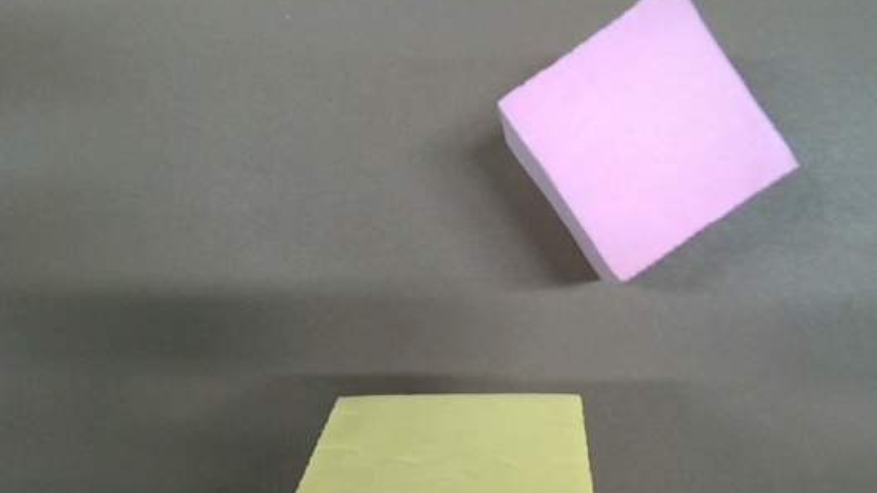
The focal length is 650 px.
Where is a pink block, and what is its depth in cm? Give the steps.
Pixel: (641, 133)
Opposite edges: (581, 45), (702, 226)
Apparent span = sqrt((702 - 581)^2 + (226 - 45)^2) = 218 px
Actual span ≈ 6.1 cm
Depth = focal length * actual span / apparent span = 650 * 6.1 / 218 = 18.2 cm
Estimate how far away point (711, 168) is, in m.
0.179
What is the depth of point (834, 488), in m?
0.246
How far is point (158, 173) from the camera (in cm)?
24.9
